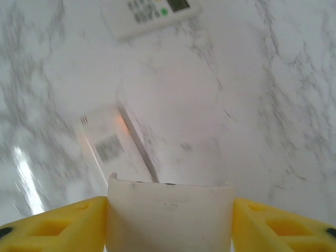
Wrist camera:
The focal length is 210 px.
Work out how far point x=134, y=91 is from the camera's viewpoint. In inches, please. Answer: Around 10.2 in.
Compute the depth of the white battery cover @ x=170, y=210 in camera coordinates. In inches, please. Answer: I'd estimate 3.5 in.
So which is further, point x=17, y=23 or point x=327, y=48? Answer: I think point x=327, y=48.
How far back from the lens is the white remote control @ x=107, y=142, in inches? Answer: I'd say 8.7 in.
